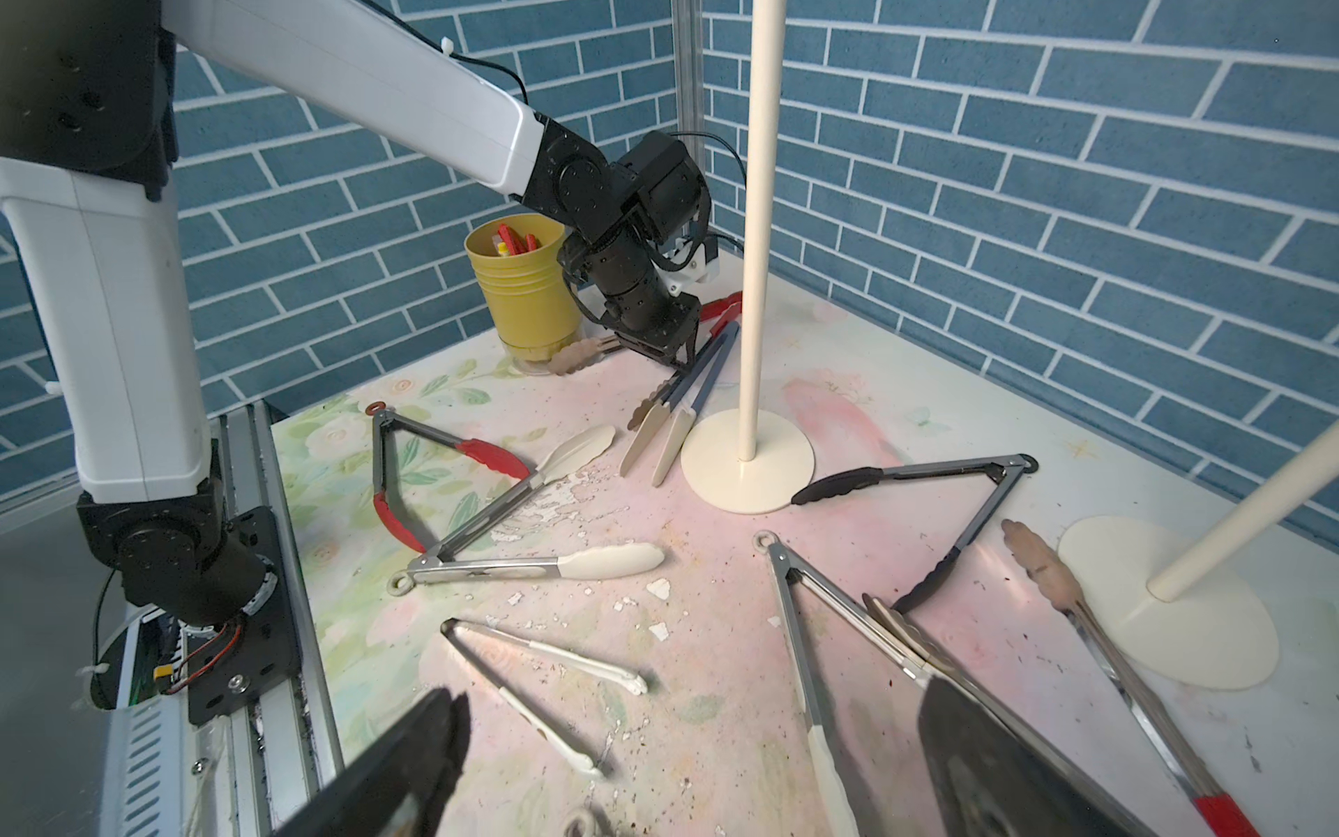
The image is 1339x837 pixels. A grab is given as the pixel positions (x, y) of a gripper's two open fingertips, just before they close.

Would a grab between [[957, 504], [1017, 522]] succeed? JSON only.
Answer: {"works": true}

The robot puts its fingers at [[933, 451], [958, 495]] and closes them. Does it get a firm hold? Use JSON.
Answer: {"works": true}

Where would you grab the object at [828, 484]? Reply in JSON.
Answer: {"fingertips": [[877, 460], [898, 500]]}

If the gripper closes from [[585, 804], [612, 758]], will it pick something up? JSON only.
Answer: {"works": false, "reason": "off_balance"}

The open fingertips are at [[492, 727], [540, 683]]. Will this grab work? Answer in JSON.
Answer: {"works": true}

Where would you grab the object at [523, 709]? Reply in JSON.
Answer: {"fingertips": [[515, 734], [543, 697]]}

